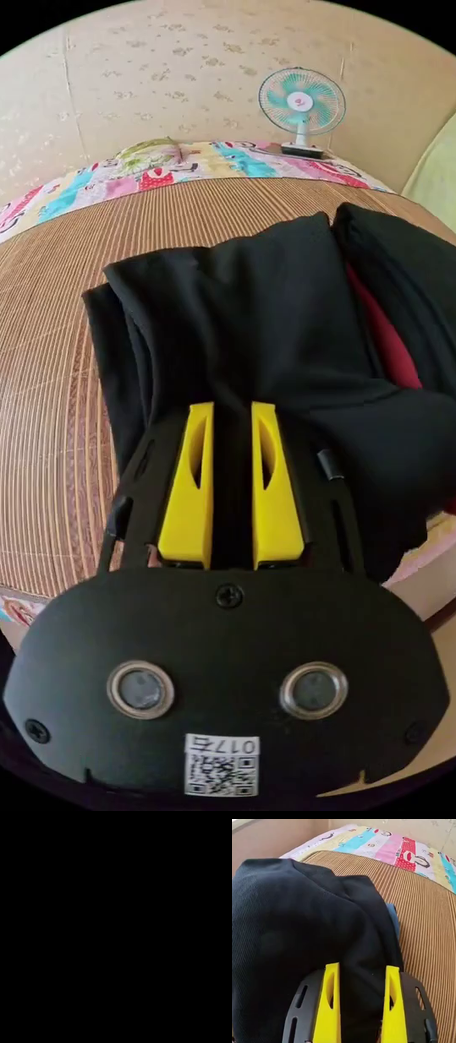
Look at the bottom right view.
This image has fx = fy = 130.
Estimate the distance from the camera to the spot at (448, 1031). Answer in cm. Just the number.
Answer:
16.4
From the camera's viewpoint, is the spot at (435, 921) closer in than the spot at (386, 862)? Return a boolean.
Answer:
true
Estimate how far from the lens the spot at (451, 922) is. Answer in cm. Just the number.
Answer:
35.2
